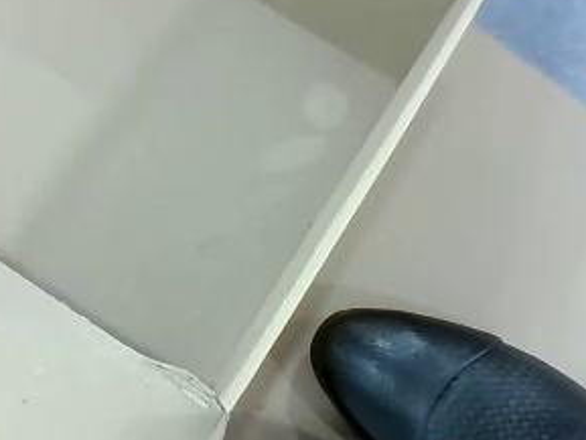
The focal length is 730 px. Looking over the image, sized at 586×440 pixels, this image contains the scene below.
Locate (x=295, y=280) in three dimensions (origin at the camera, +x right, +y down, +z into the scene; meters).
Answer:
(0.001, 0.021, 0.261)

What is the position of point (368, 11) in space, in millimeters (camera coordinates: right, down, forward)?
(39, -107, 371)

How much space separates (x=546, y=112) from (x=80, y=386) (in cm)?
32.1

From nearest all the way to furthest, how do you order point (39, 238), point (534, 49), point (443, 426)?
point (443, 426) → point (39, 238) → point (534, 49)

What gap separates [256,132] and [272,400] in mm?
142

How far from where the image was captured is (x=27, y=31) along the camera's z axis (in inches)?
15.33

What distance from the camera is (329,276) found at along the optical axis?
38.6cm

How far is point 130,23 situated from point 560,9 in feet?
4.494

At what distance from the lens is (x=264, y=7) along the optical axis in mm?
415

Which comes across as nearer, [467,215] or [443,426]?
[443,426]

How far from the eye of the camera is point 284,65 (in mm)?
410

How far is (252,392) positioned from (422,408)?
87mm

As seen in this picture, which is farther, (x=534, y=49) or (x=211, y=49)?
(x=534, y=49)

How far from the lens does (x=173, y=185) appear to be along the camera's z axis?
0.384 metres

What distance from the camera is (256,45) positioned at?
0.410 meters

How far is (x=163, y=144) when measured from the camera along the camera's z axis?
15.27 inches

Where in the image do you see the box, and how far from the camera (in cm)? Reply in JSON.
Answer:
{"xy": [69, 126], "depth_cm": 38.1}

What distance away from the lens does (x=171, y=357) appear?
36.3cm
